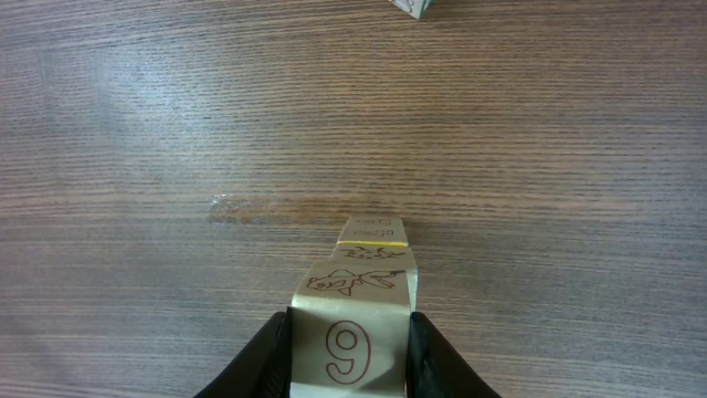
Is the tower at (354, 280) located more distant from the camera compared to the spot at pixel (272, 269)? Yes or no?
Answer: No
